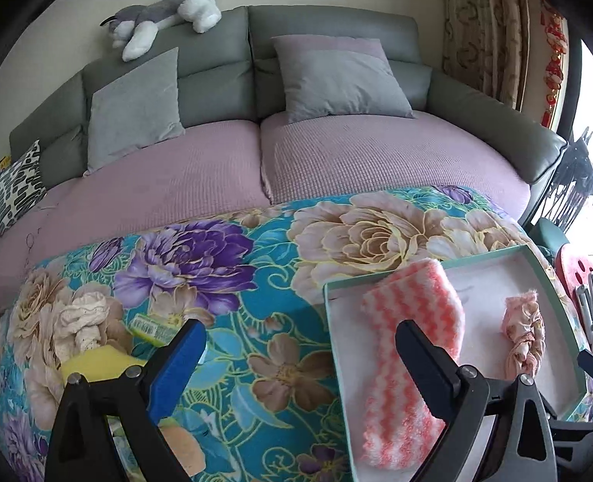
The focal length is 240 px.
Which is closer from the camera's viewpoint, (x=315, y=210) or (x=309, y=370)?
(x=309, y=370)

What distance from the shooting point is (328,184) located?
40.6 cm

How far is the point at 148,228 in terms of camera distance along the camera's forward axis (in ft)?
1.105

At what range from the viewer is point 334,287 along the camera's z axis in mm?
212

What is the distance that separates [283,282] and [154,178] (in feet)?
1.298

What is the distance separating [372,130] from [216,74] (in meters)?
0.599

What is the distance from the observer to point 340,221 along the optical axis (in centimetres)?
30.7

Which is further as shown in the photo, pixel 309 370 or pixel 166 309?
pixel 166 309

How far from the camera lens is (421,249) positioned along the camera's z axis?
0.874ft

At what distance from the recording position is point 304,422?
15.1 centimetres

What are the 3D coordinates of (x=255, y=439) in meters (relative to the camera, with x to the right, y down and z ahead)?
(-0.035, 0.160, 0.141)

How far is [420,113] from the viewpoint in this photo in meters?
0.698

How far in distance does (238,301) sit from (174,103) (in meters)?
0.714

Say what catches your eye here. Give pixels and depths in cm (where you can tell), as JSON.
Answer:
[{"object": "green-rimmed tray", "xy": [336, 356]}, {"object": "fuzzy pink-and-white zigzag sock", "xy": [412, 298], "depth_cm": 16.9}, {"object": "floral cloth", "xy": [242, 279], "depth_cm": 25.2}, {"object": "sofa", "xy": [207, 170], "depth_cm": 44.3}, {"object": "cream lace cloth", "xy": [85, 318]}, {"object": "green packet", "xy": [153, 328], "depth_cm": 16.7}]

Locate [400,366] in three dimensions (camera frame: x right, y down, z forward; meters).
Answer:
(0.083, 0.099, 0.157)

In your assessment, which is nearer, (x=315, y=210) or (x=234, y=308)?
(x=234, y=308)

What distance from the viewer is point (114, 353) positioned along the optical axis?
0.522 ft

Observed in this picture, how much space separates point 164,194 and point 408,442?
1.634 feet
